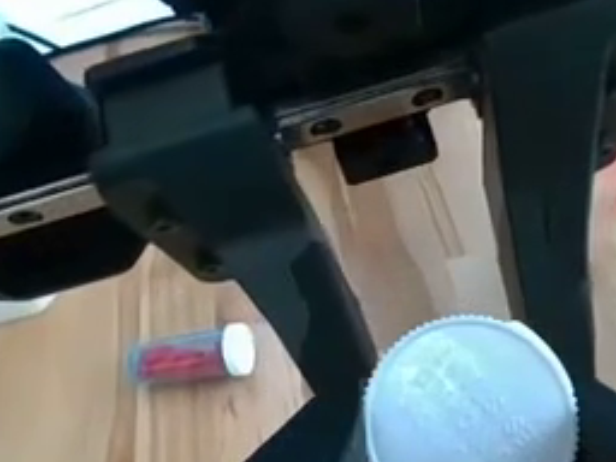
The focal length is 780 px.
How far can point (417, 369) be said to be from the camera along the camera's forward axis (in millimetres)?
93

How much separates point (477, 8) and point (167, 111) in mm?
61

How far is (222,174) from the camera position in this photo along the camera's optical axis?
5.75 inches

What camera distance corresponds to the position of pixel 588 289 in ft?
0.448

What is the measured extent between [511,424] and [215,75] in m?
0.087

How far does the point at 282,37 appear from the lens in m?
0.144

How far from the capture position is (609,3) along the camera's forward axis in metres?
0.136

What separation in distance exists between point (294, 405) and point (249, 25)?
26.8 cm

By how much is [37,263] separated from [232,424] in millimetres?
226

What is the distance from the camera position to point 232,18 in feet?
0.473

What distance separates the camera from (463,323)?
94mm

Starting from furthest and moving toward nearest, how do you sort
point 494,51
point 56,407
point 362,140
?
point 56,407, point 362,140, point 494,51

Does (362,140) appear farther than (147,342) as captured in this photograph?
No

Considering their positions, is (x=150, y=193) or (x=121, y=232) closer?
(x=150, y=193)

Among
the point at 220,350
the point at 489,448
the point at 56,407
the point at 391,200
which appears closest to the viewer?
the point at 489,448

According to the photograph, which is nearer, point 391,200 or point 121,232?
point 121,232

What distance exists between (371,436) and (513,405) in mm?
17

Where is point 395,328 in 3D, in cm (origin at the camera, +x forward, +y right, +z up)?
(39.9, 4.6, -5.1)

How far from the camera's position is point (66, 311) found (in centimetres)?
47.5

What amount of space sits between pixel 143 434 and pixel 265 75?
11.37 inches

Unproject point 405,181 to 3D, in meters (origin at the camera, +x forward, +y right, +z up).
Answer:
(0.476, 0.061, 0.030)

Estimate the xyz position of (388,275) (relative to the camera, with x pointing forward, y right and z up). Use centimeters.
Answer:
(42.6, 4.5, -2.5)

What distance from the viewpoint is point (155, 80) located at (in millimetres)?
150
